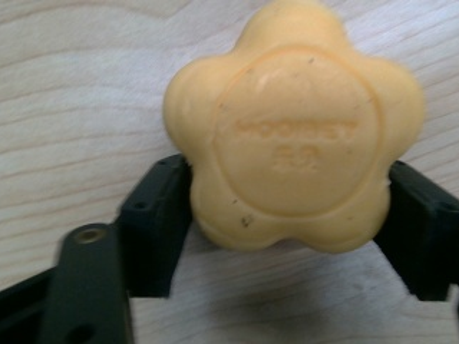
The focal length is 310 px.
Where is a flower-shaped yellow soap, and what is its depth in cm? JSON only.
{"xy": [294, 113], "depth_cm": 6.1}
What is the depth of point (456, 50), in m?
0.099
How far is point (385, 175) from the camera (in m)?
0.068
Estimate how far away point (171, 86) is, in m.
0.067
